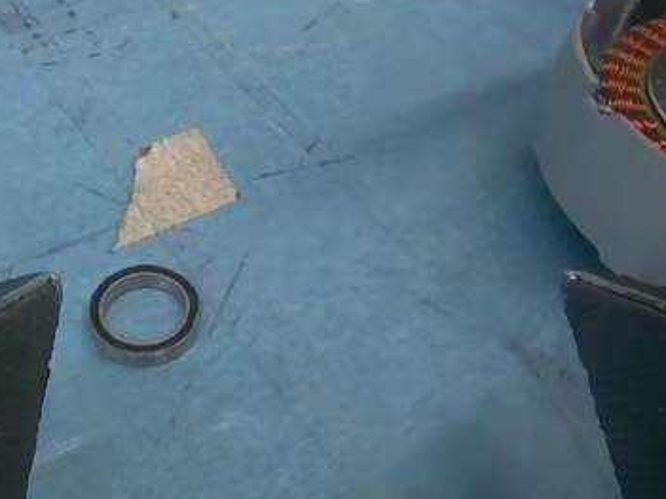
is the paper scrap at pixel (177, 183) further away than 30 cm from cam
(Y/N) -> N
Depth of the surface at (562, 484) from the viewer? A rough figure will do. -> I'd say 12 cm.
Work out how far the surface at (116, 283) is from the paper scrap at pixel (177, 183). A rough figure will do. -> 3 cm or so.
What's the range from the camera to the surface at (560, 169)? A rough figure will do. -> Maybe 15 cm.
Please determine how far apart the surface at (175, 184) and the surface at (251, 382) are. A rough figure will do. -> I'd say 5 cm.
